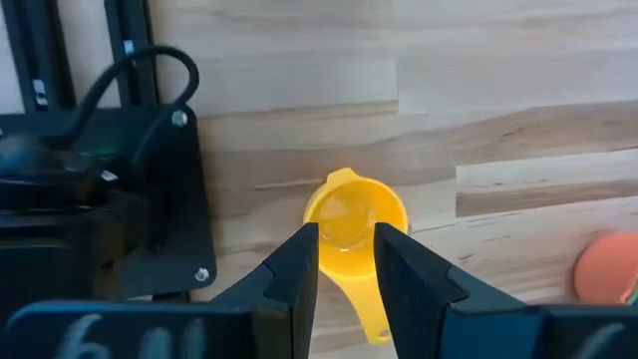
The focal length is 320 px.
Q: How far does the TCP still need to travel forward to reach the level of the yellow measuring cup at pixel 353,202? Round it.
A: Estimated 5 in.
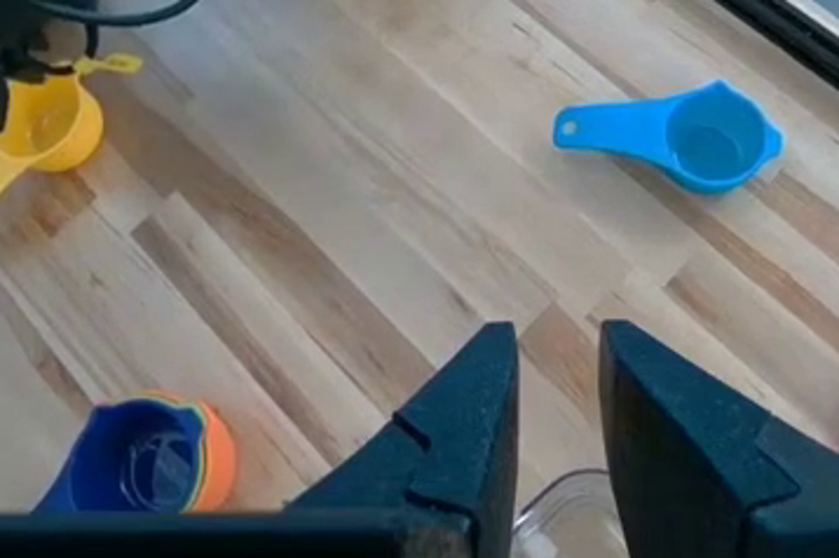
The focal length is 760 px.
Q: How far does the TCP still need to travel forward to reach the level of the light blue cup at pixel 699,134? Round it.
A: Estimated 15 in.
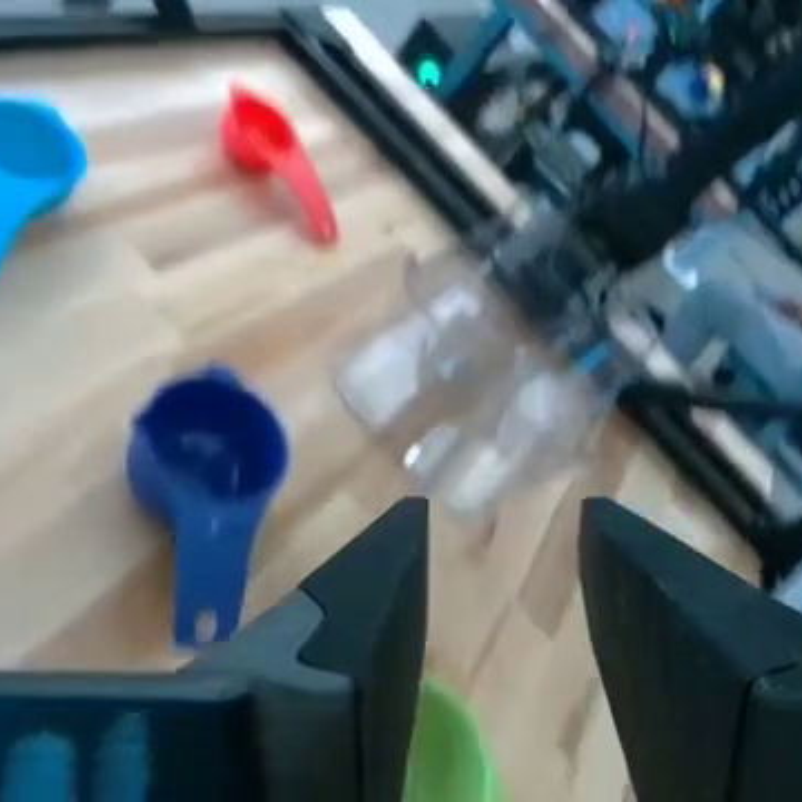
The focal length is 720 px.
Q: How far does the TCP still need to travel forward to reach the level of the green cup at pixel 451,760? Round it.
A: Estimated 7 in.
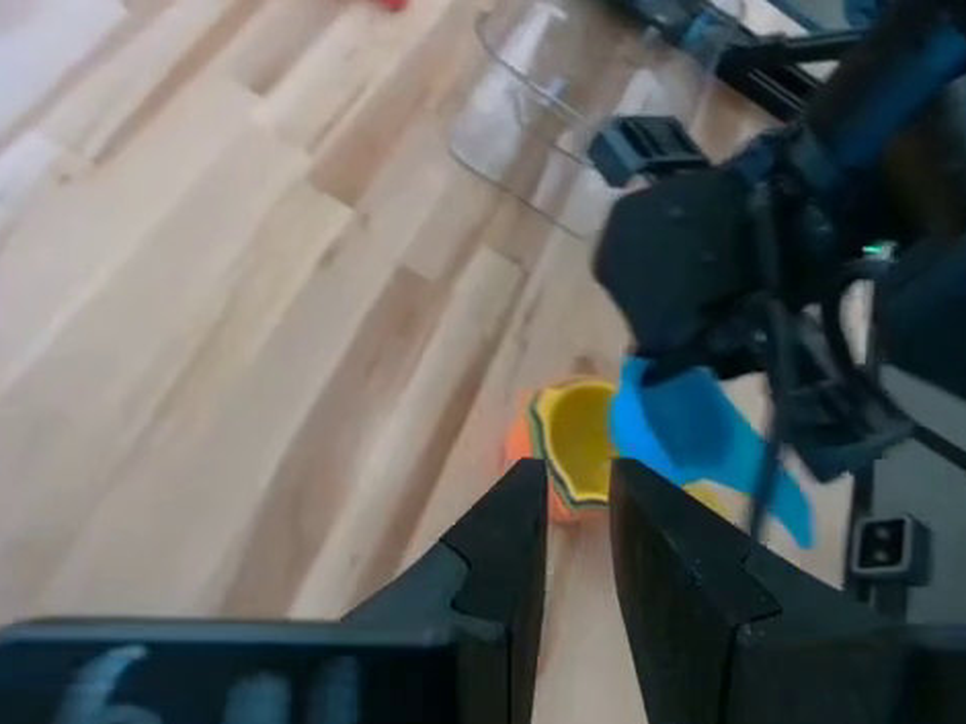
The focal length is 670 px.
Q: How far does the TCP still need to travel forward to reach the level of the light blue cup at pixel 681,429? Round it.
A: Estimated 8 in.
